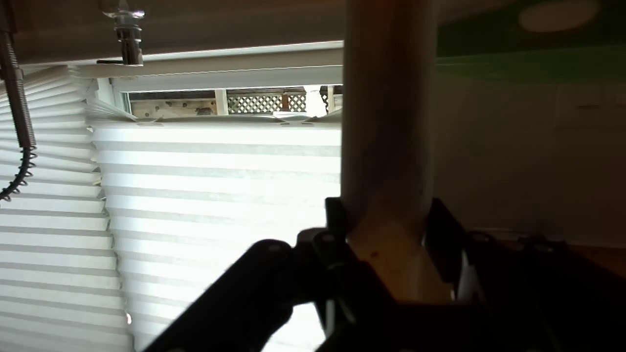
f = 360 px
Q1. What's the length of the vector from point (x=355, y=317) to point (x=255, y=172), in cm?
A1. Best guess: 67.1 cm.

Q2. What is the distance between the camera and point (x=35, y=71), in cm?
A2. It's 78.4 cm away.

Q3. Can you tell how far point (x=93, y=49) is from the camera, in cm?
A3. Roughly 69.4 cm.

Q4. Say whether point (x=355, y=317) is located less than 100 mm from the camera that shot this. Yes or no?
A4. yes

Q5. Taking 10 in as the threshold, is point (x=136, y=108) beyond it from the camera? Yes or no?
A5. yes

